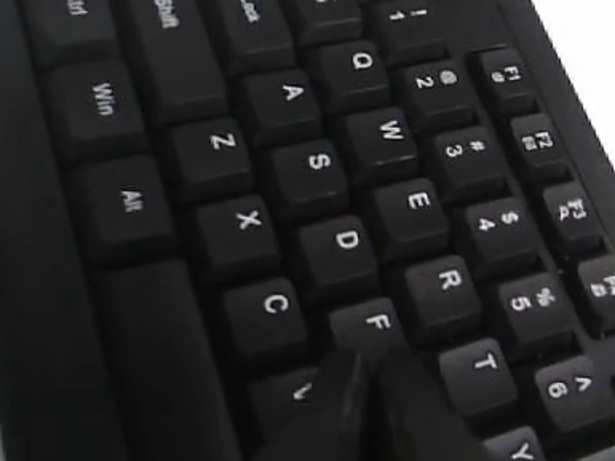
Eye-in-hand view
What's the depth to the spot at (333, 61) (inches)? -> 7.3 in
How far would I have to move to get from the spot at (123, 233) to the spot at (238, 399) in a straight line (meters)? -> 0.040 m
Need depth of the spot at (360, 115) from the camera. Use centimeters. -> 18.1 cm
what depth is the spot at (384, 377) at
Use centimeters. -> 10.4 cm
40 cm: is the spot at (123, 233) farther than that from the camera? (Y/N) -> N
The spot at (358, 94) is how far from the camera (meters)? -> 0.183 m
